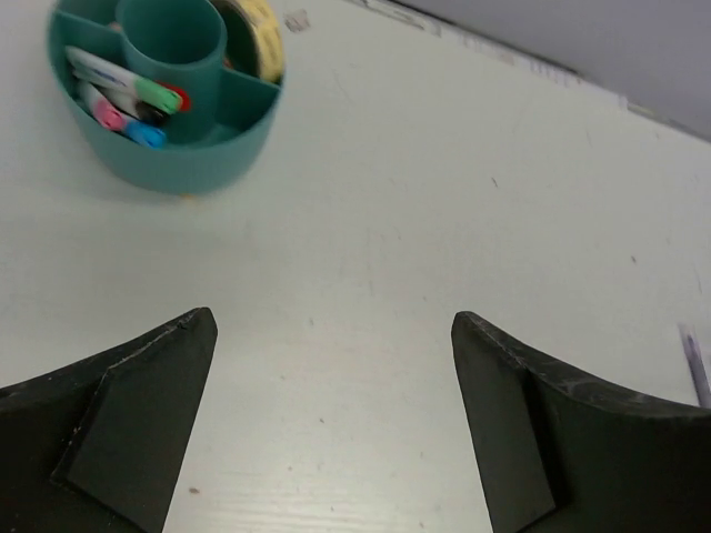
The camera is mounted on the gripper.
How far back from the lens is the surface at column 144, row 148?
Answer:
around 10.5 inches
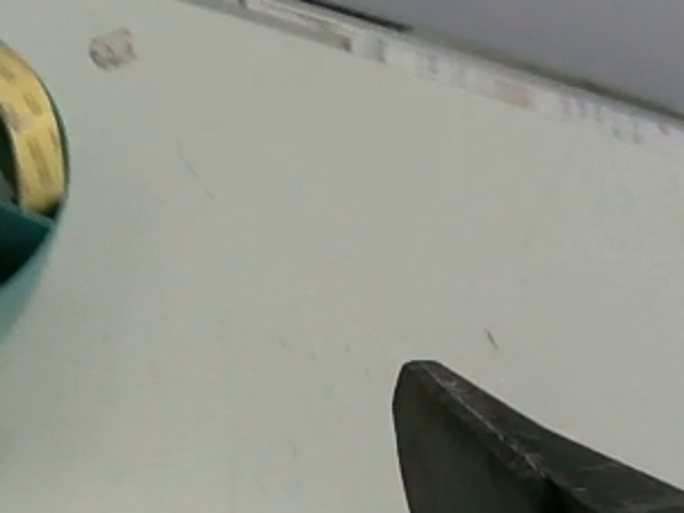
How far back from the lens is the surface at column 240, row 270?
Answer:
around 18.5 inches
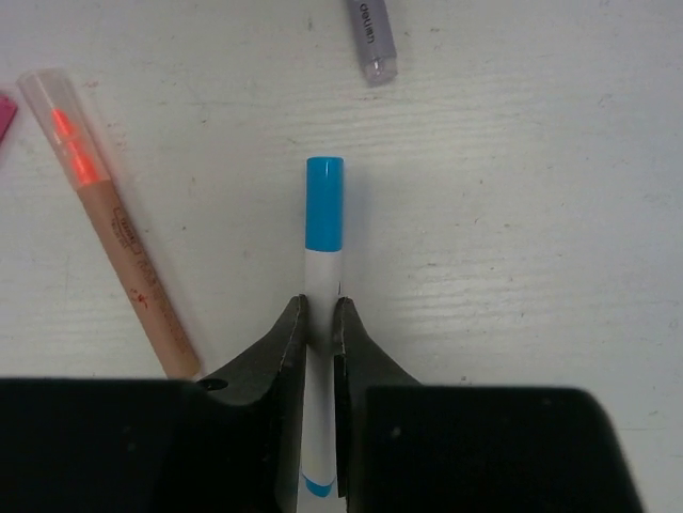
How far back from the lens is the surface at column 396, row 312?
Answer:
around 6.0 inches
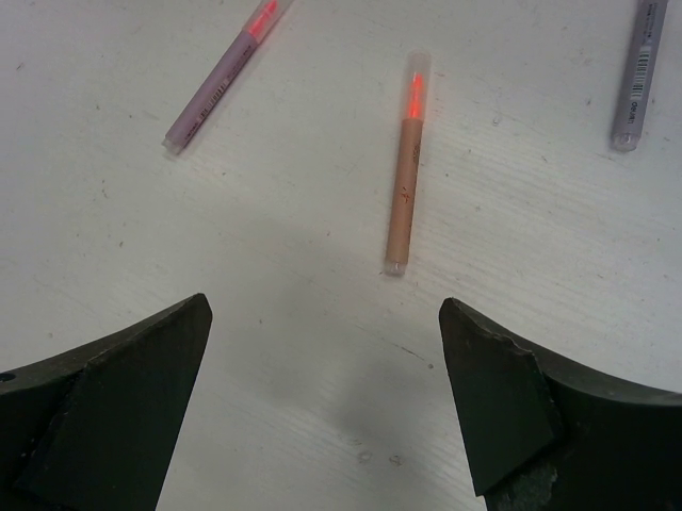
How far back from the lens is the surface at column 594, row 393?
Answer:
around 2.7 inches
